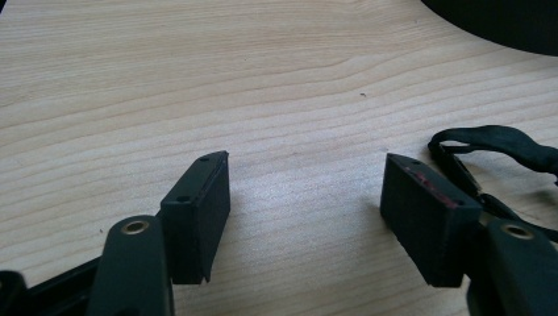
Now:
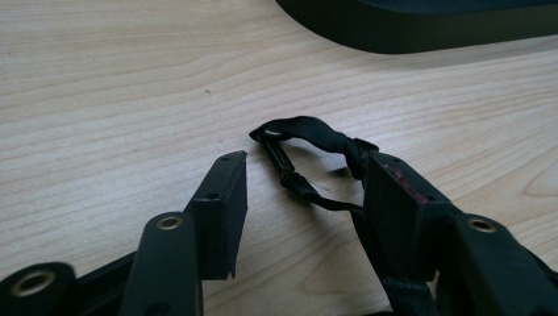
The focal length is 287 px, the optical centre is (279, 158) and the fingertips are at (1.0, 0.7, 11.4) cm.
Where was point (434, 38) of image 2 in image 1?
out of view
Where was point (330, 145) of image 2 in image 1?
[537, 160]
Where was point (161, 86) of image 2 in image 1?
[313, 87]
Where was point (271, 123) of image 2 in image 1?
[450, 131]
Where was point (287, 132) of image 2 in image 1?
[474, 143]
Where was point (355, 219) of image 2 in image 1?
out of view
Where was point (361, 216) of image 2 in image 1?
out of view
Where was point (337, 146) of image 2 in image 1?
[545, 163]
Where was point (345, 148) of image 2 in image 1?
[554, 165]
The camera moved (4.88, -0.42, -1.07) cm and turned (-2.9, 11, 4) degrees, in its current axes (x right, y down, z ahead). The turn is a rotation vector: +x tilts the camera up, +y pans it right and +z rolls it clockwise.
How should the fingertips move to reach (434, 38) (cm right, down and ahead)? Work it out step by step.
Match in image 1: out of view, so can't triangulate
Estimated depth: about 18.1 cm
Right of the camera = (x - centre x) * depth / focal length = (434 - 279) * 18.1 / 287 = 9.8 cm
Down from the camera = (y - centre y) * depth / focal length = (38 - 158) * 18.1 / 287 = -7.6 cm
From the fingertips = (right, down, depth) - fingertips = (9.8, -7.6, 18.1) - (1.0, 0.7, 11.4) = (8.8, -8.3, 6.7) cm
Between the fingers? no
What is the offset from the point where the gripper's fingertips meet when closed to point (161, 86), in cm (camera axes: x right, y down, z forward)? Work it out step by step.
Match in image 1: (313, 87)
Lens distortion: small
Without the rotation = (313, 87) rotated by (2.9, -11, -4) degrees = (252, 71)
Parallax in x = 252 - 161 = 91 px
Pixels from centre = 252 - 279 = -27 px
Depth = (focal length * move right - pixels from centre * move ahead) / parallax = (287 * 4.88 - (-27) * (-1.07)) / 91 = (1400.56 - 28.89) / 91 = 1371.67 / 91 = 15.1 cm
Right of the camera = (x - centre x) * depth / focal length = (161 - 279) * 15.1 / 287 = -6.2 cm
Down from the camera = (y - centre y) * depth / focal length = (86 - 158) * 15.1 / 287 = -3.8 cm
From the fingertips = (right, down, depth) - fingertips = (-6.2, -3.8, 15.1) - (1.0, 0.7, 11.4) = (-7.2, -4.5, 3.7) cm
Between the fingers? no
